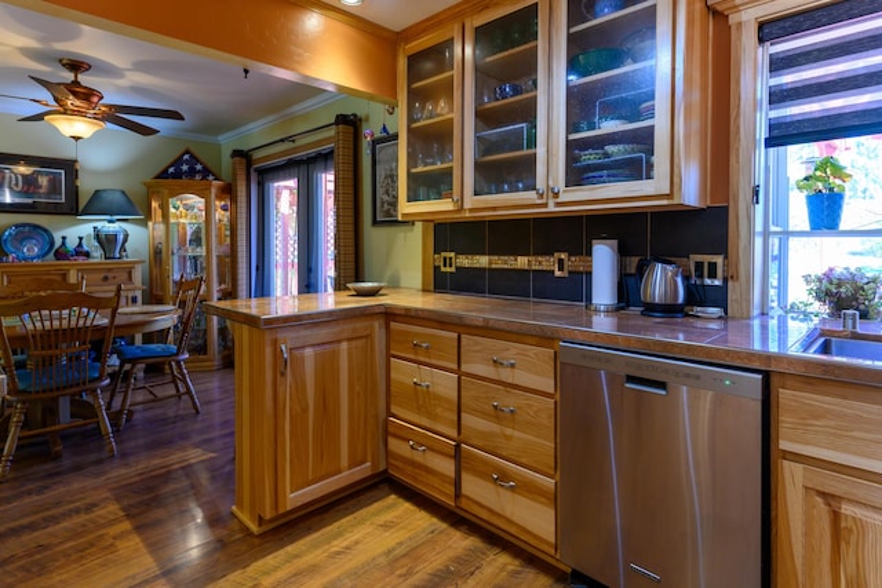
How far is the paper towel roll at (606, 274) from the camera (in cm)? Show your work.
Opposite edges: (604, 239), (604, 310)
Physical size: about 29.0 cm
Size in pixels = 310 - 239 = 71 px
Focal length: about 490 px
Distance from the camera = focal length * physical size / size in pixels = 490 * 29.0 / 71 = 200.1 cm
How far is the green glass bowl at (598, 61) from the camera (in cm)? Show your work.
Opposite edges: (567, 70), (627, 54)
Physical size: about 23.9 cm
Size in pixels = sqrt((627 - 567)^2 + (70 - 54)^2) = 62 px
Distance from the camera = focal length * physical size / size in pixels = 490 * 23.9 / 62 = 188.9 cm
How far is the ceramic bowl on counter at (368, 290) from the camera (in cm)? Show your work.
Opposite edges: (346, 286), (384, 286)
Physical size: about 19.5 cm
Size in pixels = 384 - 346 = 38 px
Distance from the camera = focal length * physical size / size in pixels = 490 * 19.5 / 38 = 251.4 cm
